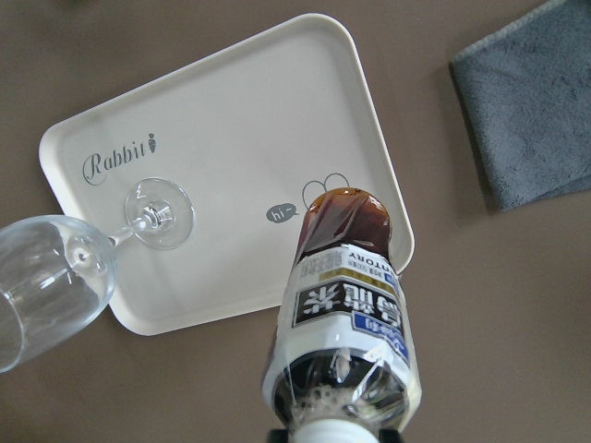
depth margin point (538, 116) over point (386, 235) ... 3 in.
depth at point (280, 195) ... 15 in.
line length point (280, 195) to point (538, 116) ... 8 in.
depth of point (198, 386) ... 18 in.
